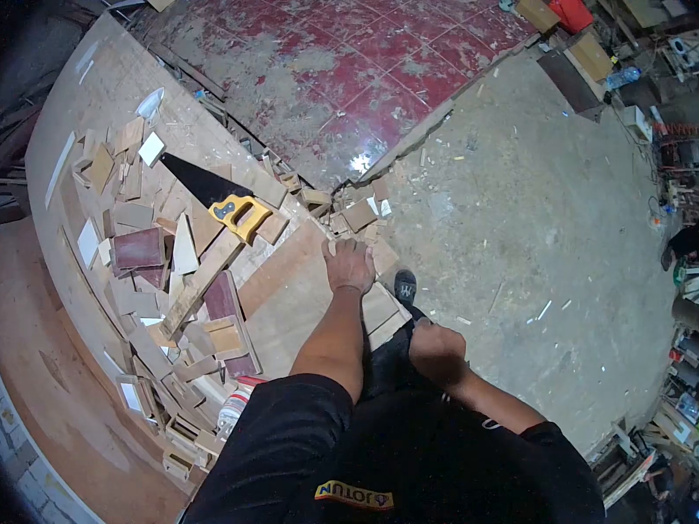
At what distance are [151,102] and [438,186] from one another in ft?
4.22

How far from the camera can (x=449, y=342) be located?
39.2 centimetres

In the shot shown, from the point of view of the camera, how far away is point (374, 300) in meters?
0.62

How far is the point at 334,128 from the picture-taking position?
114.0 centimetres

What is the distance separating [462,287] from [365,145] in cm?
88.4

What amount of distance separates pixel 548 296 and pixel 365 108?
1.54 meters

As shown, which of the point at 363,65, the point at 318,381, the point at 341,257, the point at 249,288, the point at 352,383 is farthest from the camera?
the point at 363,65

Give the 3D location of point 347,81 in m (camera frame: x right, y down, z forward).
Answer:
(-0.025, -0.873, 1.088)

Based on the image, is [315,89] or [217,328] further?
[315,89]

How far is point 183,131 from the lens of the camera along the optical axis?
594 mm

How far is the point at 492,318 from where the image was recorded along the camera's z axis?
1386 millimetres

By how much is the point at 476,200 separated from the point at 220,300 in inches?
49.42

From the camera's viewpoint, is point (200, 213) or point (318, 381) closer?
point (318, 381)

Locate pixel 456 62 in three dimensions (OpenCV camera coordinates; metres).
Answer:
(0.518, -1.022, 1.002)

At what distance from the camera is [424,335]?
0.42 m

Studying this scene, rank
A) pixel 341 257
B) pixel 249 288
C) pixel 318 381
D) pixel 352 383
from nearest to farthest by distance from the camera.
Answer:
pixel 318 381 → pixel 352 383 → pixel 341 257 → pixel 249 288

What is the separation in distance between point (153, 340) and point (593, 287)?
2.49 metres

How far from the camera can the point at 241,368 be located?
2.018 feet

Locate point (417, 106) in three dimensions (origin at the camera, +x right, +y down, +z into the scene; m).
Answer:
(0.304, -0.734, 1.080)

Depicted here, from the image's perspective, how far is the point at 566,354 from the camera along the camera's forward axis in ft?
4.68

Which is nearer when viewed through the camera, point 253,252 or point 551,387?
point 253,252

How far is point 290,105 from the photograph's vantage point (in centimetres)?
113.6

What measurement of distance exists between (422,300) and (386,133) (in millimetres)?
863
